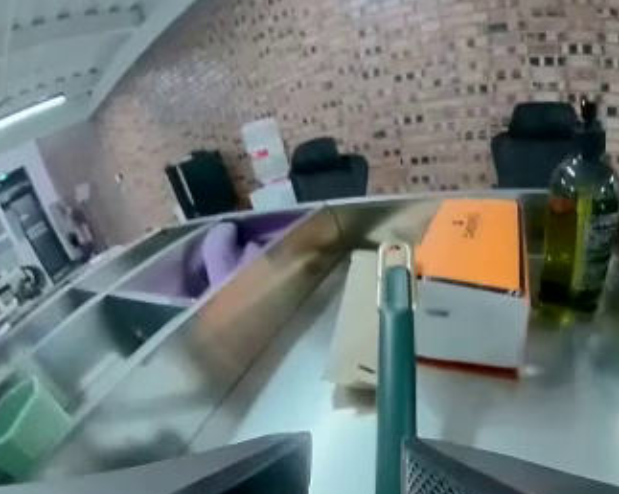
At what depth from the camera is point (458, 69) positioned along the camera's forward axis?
4.994 feet

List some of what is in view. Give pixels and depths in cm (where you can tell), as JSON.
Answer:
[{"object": "dark bottle", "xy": [581, 224], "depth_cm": 19.3}, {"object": "orange box", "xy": [480, 249]}]

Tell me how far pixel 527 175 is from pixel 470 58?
78.8 cm

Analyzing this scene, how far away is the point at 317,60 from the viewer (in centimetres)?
205.9

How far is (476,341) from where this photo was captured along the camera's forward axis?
7.31 inches

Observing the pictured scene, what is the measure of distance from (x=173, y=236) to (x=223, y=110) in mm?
2686

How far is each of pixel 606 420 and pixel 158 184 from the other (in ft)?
16.653

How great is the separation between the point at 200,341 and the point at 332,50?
2.304m

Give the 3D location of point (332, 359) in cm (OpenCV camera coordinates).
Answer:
(1.7, 9.1, 22.2)

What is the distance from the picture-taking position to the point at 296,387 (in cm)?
22.9

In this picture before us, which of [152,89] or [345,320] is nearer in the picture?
[345,320]

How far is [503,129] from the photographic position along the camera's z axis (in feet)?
4.963

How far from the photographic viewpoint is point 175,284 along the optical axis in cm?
45.4

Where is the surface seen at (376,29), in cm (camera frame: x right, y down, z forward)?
(39.4, -146.2, 170.7)

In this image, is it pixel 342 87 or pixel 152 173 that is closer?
pixel 342 87

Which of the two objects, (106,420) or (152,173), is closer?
(106,420)

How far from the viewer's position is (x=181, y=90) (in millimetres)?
3134

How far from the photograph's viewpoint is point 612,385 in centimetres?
12.8
